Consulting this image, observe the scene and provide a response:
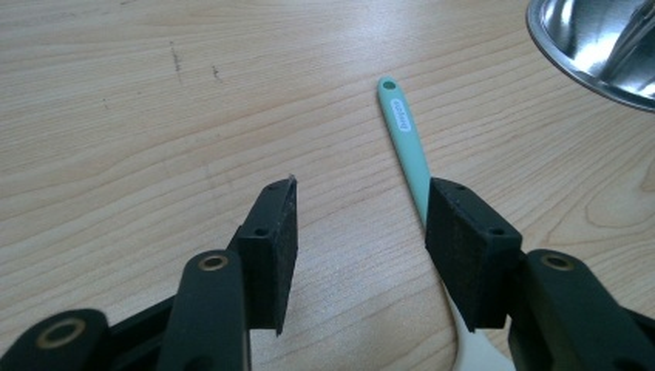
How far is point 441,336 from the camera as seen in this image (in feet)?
0.45

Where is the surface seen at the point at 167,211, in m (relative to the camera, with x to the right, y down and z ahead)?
(-0.076, 0.012, 0.158)

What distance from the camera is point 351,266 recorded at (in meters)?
0.15

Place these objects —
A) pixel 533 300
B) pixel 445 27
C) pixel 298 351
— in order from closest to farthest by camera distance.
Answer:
pixel 533 300
pixel 298 351
pixel 445 27

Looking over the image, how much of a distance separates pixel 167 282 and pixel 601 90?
273 mm

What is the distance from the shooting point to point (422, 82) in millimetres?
210

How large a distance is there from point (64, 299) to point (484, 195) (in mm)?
196

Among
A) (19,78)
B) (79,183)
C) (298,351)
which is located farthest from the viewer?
(19,78)

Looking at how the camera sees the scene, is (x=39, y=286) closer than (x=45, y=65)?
Yes

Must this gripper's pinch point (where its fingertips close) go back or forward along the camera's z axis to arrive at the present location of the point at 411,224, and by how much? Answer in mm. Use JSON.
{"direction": "forward", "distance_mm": 47}

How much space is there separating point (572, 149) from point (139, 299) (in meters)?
0.23

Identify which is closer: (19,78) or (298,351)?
(298,351)

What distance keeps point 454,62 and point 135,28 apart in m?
0.21

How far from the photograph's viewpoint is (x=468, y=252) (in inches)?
3.10

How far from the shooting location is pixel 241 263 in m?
0.07

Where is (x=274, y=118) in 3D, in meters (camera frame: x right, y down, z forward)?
(-0.030, -0.038, 0.190)

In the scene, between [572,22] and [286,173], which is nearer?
[286,173]

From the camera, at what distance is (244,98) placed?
0.20 meters

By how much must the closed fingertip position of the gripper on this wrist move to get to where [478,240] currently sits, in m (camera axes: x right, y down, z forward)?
(0.024, 0.005, -0.039)

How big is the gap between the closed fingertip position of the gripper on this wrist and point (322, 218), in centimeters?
4.9

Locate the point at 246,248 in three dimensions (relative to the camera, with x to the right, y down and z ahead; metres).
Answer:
(-0.018, 0.013, 0.072)

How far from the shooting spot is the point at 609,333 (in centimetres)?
5.0

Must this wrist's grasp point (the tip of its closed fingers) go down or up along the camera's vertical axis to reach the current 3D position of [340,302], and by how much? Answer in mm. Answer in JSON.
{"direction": "down", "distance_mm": 42}

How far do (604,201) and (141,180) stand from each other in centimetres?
23.7

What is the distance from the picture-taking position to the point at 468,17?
24.8cm

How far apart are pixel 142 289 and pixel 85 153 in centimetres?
8.3

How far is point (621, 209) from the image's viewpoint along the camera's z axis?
17.1 cm
